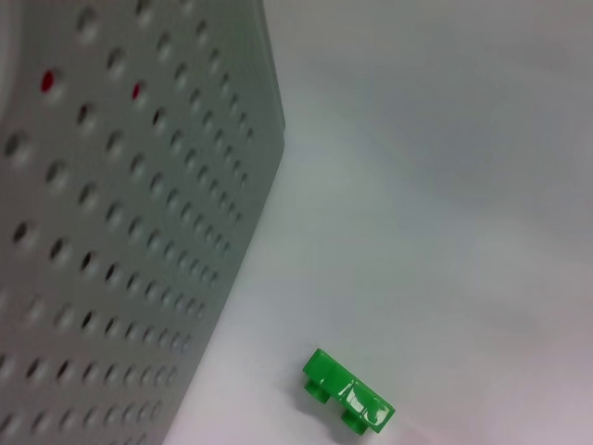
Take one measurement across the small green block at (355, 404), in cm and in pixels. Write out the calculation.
Real size ≈ 3.1 cm
Opposite edges: (306, 364), (383, 427)
Size in pixels = √((383 - 306)² + (427 - 364)²) = 99 px
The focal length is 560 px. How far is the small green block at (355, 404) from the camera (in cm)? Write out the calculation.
Depth = focal length × real size / size in pixels = 560 × 3.1 / 99 = 17.5 cm
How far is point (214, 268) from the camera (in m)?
0.17
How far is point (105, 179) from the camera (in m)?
0.10
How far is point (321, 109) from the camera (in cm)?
22.9
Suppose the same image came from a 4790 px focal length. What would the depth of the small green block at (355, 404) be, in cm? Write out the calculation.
Depth = focal length × real size / size in pixels = 4790 × 3.1 / 99 = 150.0 cm
